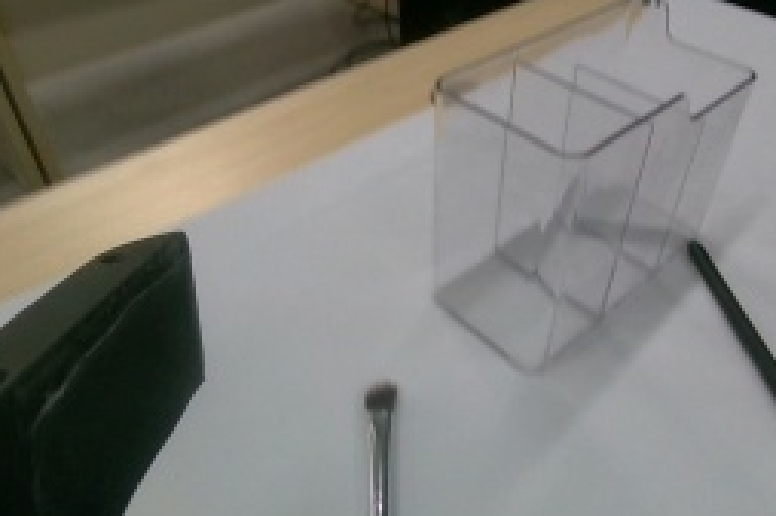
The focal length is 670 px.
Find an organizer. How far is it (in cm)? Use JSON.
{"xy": [588, 120], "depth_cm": 23.4}
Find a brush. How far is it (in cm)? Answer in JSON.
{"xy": [383, 395], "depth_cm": 23.9}
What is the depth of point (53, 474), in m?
0.060
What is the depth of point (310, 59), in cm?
170.8
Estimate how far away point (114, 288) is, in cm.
7.4
